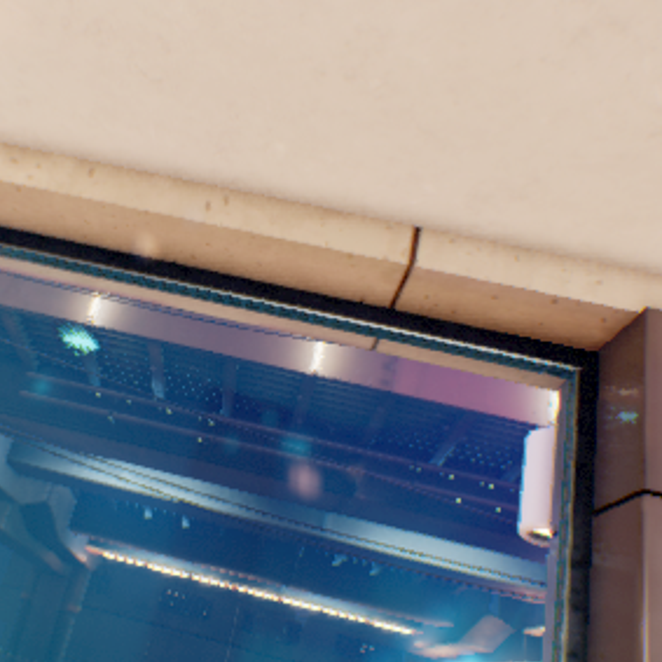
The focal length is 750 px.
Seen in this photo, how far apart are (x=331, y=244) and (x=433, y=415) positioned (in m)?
15.5

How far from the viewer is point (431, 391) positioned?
1634cm

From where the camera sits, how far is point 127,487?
23.4 m

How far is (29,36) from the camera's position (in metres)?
1.95

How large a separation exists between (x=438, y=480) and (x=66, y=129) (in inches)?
697

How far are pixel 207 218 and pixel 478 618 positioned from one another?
1231 inches

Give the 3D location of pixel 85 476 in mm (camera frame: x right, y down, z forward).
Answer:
(-8020, 4700, 23139)

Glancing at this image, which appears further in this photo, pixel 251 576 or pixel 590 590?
pixel 251 576

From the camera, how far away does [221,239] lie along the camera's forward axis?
2431mm

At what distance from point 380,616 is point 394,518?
68.9 feet

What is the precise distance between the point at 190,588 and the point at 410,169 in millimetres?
54500

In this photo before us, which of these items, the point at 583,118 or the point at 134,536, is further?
the point at 134,536

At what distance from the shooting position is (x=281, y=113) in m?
2.08

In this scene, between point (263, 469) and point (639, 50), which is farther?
point (263, 469)

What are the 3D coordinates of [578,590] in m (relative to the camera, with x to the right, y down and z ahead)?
(0.70, 0.76, 2.31)

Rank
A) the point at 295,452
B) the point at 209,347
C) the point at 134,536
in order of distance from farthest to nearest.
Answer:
the point at 134,536 > the point at 295,452 > the point at 209,347

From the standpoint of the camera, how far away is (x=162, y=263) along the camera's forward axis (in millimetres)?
2578

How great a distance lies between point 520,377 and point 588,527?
71 centimetres

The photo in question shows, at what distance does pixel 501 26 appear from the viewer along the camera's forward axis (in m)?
1.75

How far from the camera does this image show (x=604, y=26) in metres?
1.72

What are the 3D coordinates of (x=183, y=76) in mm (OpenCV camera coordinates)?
(-411, -691, 2006)

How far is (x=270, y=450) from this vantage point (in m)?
18.4

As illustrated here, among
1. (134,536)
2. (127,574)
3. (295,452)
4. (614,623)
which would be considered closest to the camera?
(614,623)
